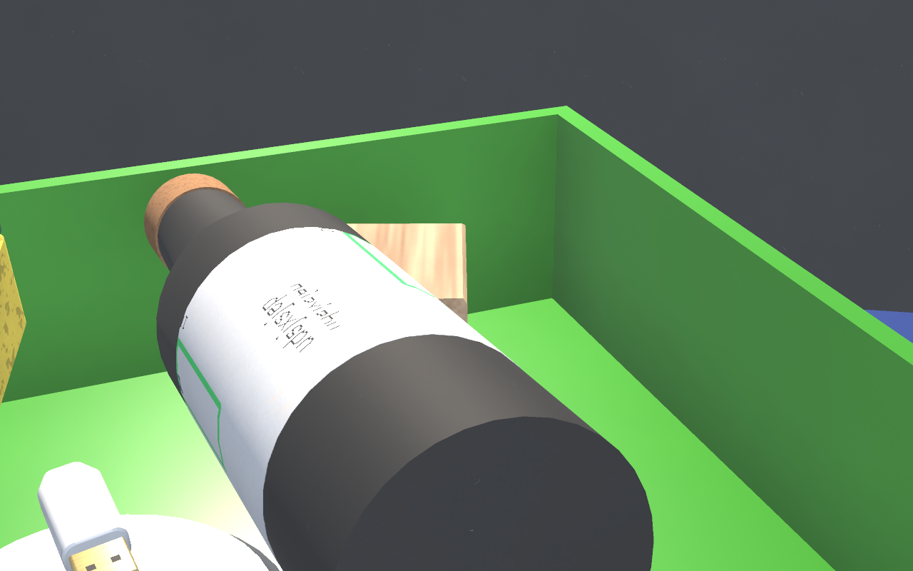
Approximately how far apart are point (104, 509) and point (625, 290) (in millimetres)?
204

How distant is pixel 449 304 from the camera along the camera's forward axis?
40.2 centimetres

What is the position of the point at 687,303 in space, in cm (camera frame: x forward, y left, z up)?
(43.1, -7.0, -0.6)

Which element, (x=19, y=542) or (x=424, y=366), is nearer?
(x=424, y=366)

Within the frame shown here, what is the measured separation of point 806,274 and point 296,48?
44.5cm

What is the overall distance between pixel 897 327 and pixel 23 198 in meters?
0.305

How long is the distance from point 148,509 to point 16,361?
0.083 m

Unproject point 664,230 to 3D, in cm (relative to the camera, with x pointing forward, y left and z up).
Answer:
(43.6, -6.4, 1.7)

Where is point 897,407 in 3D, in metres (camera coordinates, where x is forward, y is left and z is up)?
(0.342, -0.107, -0.029)

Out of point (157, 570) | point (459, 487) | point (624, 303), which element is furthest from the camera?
point (624, 303)

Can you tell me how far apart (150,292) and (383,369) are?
0.751ft

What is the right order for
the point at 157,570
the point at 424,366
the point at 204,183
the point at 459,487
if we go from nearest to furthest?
the point at 459,487
the point at 424,366
the point at 157,570
the point at 204,183

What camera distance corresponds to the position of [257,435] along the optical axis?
0.268 m

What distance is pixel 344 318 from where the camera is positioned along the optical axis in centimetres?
27.5

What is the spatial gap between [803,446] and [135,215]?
218 mm

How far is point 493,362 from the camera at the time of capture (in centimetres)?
25.7

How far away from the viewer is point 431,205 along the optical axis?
0.490 meters

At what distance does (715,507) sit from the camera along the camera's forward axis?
0.406 metres

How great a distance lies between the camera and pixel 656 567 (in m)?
0.381

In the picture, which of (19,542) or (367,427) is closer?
(367,427)

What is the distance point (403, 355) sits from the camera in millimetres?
256

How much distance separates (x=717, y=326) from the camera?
0.416 metres

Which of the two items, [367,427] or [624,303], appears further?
[624,303]
